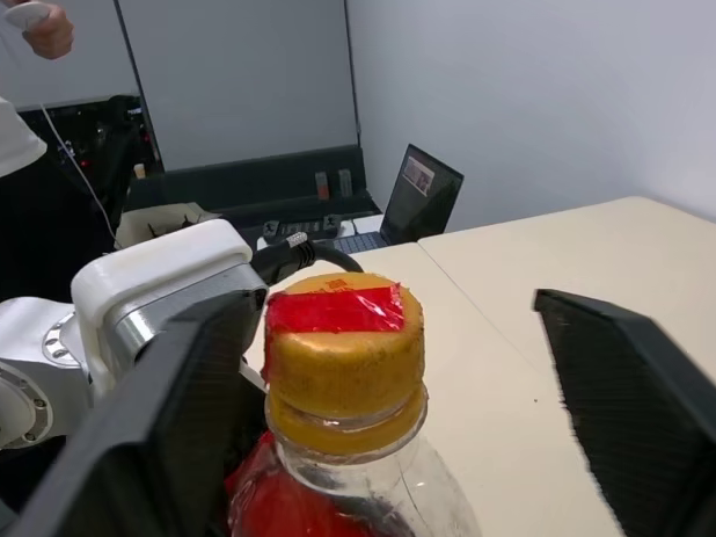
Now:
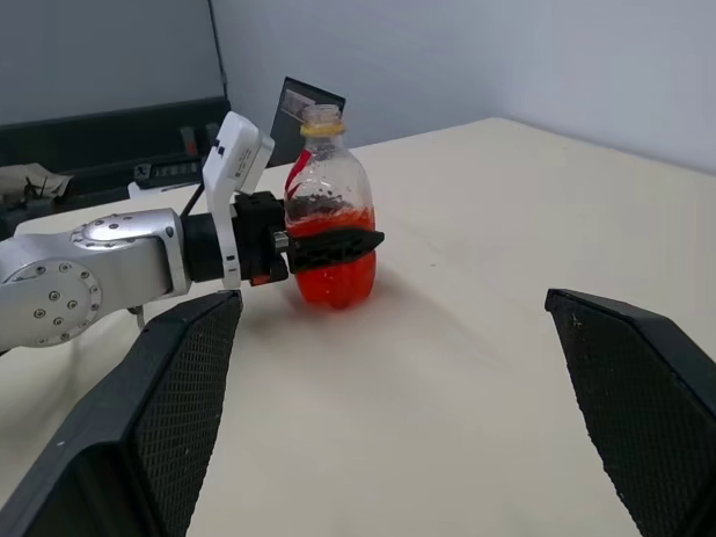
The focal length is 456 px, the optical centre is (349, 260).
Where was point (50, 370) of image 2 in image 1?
hidden
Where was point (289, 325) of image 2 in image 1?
hidden
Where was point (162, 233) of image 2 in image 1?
moved
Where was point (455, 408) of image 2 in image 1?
out of view
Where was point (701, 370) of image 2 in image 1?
on the gripper
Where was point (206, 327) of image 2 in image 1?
on the gripper
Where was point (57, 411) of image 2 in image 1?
hidden
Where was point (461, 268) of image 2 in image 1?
hidden
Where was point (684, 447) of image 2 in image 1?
on the gripper
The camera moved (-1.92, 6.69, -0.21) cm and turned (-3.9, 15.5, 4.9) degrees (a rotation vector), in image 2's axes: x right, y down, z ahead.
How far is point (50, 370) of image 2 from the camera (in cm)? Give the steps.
In image 1: hidden, so can't triangulate
Estimated depth ~ 34.7 cm
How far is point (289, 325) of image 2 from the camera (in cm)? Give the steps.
In image 1: hidden, so can't triangulate
Estimated depth ~ 37.2 cm
